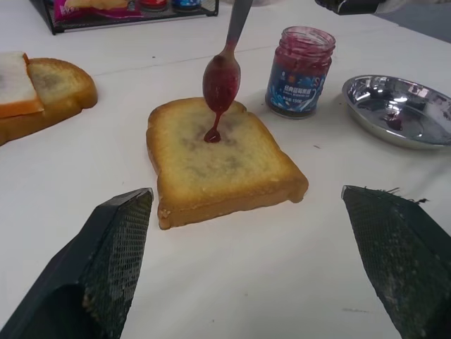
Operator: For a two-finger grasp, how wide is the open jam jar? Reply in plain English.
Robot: Close to 5.7 cm.
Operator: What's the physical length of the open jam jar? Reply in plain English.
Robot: I'd guess 9.4 cm.
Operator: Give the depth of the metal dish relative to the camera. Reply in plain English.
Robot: That's 33.9 cm.
